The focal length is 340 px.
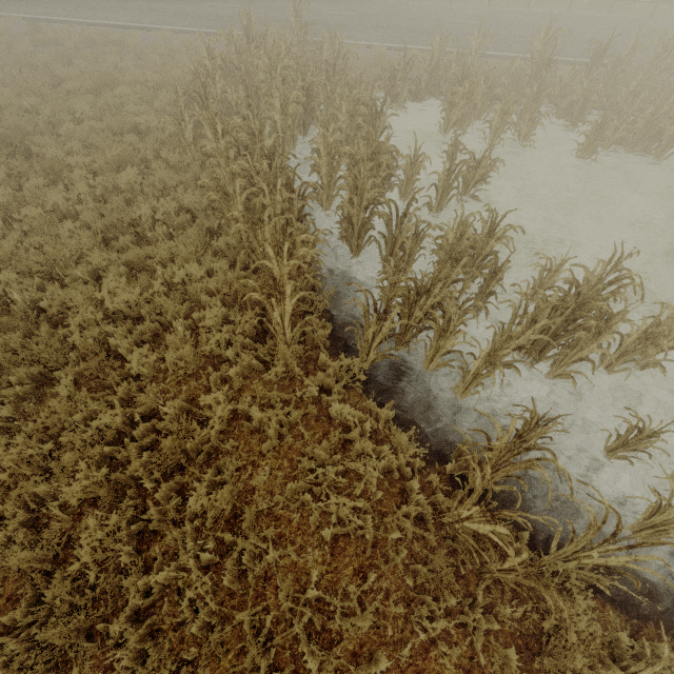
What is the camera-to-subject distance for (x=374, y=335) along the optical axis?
4.89 m

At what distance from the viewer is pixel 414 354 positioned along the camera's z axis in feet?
19.4

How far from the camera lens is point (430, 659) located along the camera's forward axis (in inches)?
141

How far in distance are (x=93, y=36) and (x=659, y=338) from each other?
21081 millimetres

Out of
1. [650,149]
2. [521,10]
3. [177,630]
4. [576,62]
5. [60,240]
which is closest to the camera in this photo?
[177,630]

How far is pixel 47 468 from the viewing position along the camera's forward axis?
4.58m

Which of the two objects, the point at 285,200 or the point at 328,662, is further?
the point at 285,200

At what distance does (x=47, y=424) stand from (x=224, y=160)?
5666mm

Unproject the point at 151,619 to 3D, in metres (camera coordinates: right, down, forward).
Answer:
(-1.97, 2.99, 3.57)

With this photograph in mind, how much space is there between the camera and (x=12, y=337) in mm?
5355

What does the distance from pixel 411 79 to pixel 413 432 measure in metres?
11.9

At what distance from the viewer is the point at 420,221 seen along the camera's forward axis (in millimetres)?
5945

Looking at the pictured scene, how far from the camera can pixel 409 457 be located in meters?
4.42

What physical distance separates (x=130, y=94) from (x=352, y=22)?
427 inches

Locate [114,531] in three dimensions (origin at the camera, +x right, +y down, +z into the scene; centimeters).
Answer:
(-257, 224, 388)

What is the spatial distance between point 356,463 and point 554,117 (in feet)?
43.7

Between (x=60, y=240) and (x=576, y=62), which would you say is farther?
(x=576, y=62)

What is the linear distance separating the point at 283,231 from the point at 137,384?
3.47 m

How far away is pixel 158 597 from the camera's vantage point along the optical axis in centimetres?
384

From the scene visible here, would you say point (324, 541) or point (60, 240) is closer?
point (324, 541)

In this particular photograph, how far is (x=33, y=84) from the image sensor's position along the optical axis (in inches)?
415

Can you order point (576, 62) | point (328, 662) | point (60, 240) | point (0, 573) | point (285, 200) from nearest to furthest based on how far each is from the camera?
point (328, 662) < point (0, 573) < point (285, 200) < point (60, 240) < point (576, 62)

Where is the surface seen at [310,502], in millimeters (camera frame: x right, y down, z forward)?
(-343, 2121, 4309)
